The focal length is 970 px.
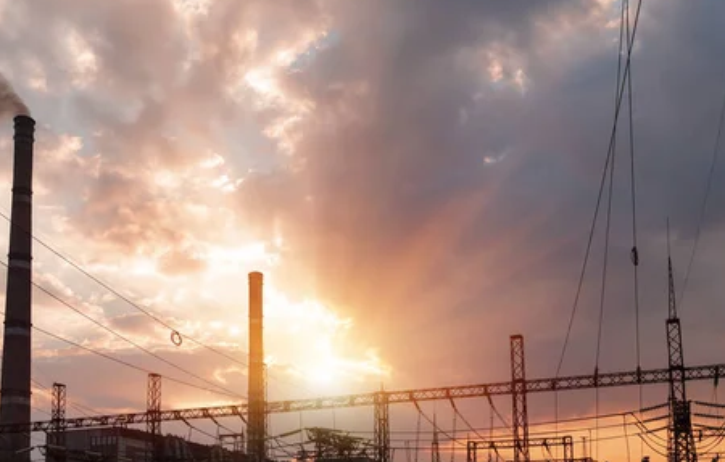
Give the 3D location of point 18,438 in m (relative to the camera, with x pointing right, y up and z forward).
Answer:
(-25.59, -15.46, 71.19)

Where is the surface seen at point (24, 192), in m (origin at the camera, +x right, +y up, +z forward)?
(-24.30, 2.78, 69.41)

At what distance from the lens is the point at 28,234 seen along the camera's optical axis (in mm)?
69447

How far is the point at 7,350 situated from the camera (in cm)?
6659

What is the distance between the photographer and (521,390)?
47.5m

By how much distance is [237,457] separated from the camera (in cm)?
6489

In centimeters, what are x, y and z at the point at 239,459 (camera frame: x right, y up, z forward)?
(-839, -1558, 6526)

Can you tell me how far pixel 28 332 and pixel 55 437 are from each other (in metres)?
7.62

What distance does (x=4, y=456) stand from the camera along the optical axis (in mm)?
73372

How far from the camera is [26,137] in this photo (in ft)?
234

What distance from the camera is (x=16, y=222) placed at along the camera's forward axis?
6909cm

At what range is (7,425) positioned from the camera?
6216 cm

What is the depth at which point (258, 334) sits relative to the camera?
238 feet
